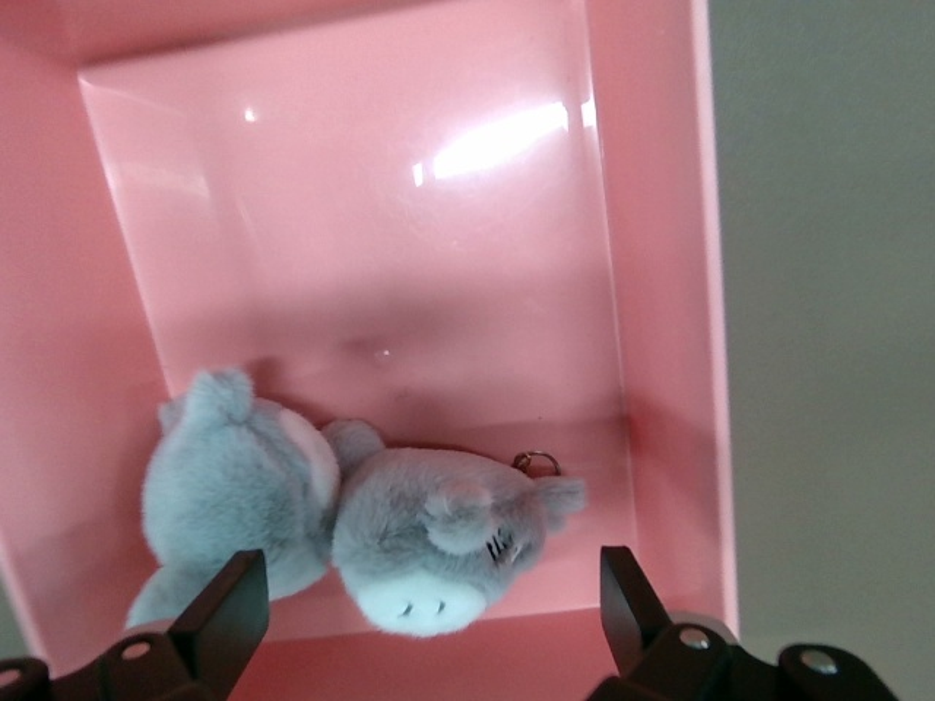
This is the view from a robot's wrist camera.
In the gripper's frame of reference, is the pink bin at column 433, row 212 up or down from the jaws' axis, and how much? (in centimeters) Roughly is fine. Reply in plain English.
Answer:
The up/down move of the end effector in its own frame that lines it up with the pink bin at column 433, row 212 is 11 cm up.
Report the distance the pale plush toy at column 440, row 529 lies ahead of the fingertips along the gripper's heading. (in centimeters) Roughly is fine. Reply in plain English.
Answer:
Along where the gripper points, the separation between its tips and the pale plush toy at column 440, row 529 is 4 cm.
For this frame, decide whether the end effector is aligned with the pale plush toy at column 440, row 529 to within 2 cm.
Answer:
Yes.
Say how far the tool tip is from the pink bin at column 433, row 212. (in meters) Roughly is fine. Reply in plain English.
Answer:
The gap from the gripper tips to the pink bin at column 433, row 212 is around 0.15 m.
